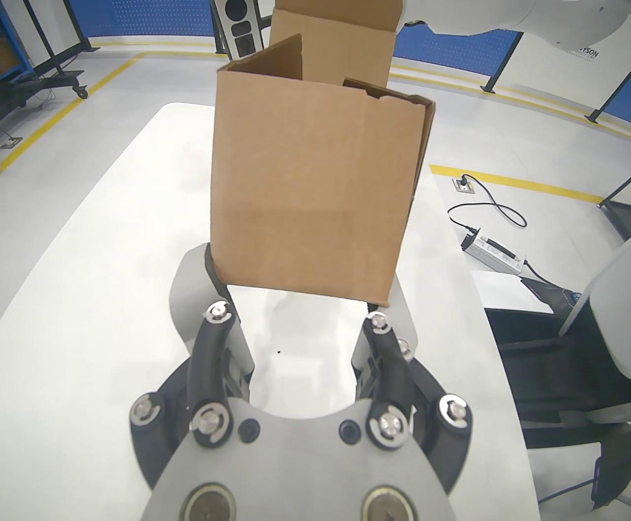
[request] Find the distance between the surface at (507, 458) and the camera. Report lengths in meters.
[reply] 0.220
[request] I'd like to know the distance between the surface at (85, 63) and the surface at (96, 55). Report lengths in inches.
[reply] 9.8
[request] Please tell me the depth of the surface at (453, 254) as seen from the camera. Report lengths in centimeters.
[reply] 37.0
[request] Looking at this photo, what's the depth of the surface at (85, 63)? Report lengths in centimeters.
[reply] 210.8
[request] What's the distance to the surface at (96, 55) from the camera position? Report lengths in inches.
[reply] 88.1
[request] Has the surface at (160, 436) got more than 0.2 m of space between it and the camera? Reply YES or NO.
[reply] NO.
